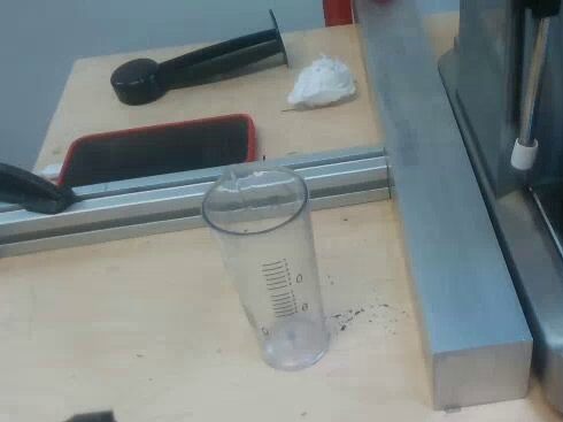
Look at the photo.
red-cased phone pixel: (155,150)
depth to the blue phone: Not visible.
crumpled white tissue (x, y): (322,83)
